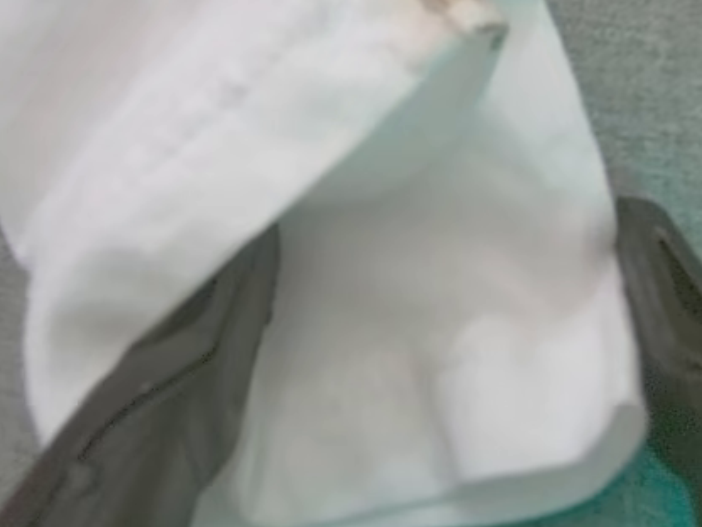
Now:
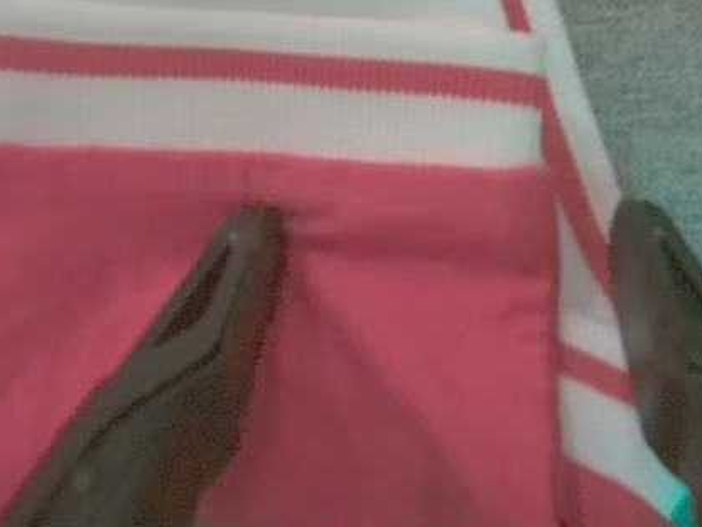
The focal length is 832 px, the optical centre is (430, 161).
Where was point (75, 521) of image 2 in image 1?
on the gripper
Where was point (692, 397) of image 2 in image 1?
on the gripper
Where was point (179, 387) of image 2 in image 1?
on the gripper
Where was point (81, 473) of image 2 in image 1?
on the gripper
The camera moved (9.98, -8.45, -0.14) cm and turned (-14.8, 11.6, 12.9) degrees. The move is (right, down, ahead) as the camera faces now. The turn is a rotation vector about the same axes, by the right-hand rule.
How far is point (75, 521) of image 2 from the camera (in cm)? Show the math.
Same point in image 1: it moves with the camera, so can't triangulate
Estimated depth ≈ 6.6 cm
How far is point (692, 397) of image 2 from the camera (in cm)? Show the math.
Same point in image 1: it moves with the camera, so can't triangulate
Estimated depth ≈ 7.6 cm
